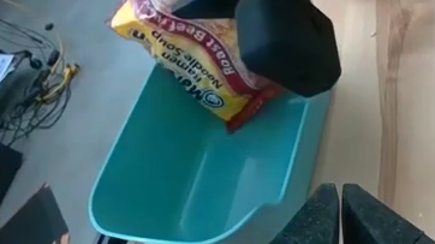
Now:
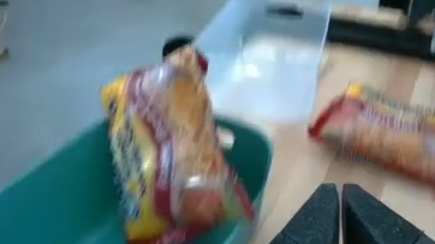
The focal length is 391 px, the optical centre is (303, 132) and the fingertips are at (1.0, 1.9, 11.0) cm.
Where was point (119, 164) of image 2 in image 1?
[185, 75]
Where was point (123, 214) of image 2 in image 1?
[210, 106]
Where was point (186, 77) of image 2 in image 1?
out of view
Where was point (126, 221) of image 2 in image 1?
[216, 109]
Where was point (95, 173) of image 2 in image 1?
[174, 94]
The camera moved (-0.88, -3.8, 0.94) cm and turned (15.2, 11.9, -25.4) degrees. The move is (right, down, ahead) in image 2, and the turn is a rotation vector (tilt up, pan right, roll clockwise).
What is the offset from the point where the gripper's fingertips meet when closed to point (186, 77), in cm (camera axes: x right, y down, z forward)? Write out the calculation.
In image 1: out of view, so can't triangulate
Depth by eye ~ 27.2 cm
Right of the camera = (x - centre x) * depth / focal length = (186 - 303) * 27.2 / 391 = -8.1 cm
Down from the camera = (y - centre y) * depth / focal length = (77 - 132) * 27.2 / 391 = -3.8 cm
Offset = (right, down, depth) - fingertips = (-8.1, -3.8, 27.2) - (1.0, 1.9, 11.0) = (-9.1, -5.7, 16.2) cm
If I closed now, would that point be between the fingertips? no
